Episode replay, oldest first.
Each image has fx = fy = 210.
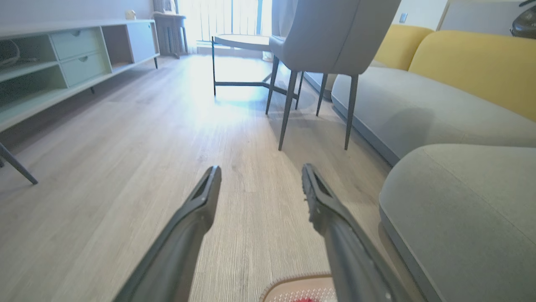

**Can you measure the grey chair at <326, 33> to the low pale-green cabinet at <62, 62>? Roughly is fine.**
1436 mm

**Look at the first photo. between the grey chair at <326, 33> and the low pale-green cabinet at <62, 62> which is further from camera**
the low pale-green cabinet

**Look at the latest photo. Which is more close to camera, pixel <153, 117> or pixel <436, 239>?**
pixel <436, 239>

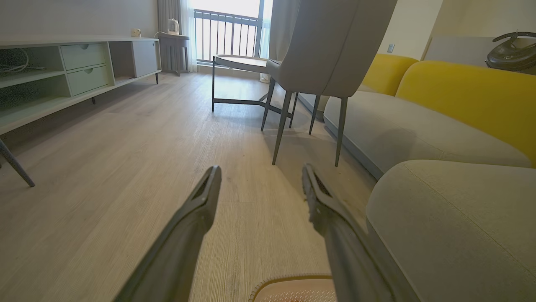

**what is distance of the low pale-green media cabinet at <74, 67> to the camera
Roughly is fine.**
1216 mm

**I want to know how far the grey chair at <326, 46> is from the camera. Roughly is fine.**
879 mm

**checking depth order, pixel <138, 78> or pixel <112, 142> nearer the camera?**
pixel <112, 142>

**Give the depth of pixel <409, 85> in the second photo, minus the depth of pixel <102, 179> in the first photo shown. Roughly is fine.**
856 mm

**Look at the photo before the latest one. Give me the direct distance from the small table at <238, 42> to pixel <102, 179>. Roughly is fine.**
1101 mm

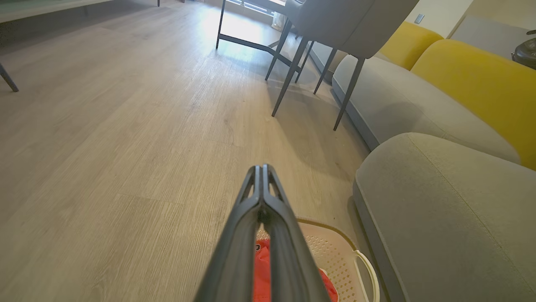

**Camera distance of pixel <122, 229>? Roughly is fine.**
491 mm

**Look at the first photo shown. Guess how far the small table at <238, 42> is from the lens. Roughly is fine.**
1363 mm

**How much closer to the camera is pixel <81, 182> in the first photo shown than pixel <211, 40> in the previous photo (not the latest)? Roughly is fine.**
2694 mm

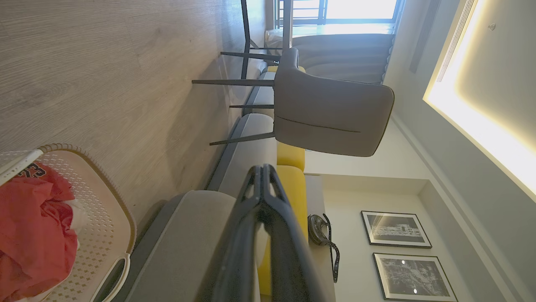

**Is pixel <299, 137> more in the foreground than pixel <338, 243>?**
yes

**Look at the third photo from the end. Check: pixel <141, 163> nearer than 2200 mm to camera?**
yes

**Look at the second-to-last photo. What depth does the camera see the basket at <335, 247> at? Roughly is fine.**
498 mm

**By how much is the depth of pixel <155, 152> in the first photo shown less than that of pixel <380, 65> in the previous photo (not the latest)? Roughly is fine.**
308 mm

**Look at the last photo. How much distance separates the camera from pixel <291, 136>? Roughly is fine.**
1143 mm

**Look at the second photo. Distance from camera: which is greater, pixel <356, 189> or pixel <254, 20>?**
pixel <254, 20>

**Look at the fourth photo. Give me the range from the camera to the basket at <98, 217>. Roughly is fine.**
436 mm

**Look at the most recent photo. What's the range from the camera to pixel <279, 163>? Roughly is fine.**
2278 mm

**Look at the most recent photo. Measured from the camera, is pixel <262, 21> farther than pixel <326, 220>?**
yes

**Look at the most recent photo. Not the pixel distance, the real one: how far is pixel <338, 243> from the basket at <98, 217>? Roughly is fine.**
2535 mm

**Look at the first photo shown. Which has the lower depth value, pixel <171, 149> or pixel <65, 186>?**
pixel <65, 186>

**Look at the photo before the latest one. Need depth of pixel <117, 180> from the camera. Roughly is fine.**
594 mm

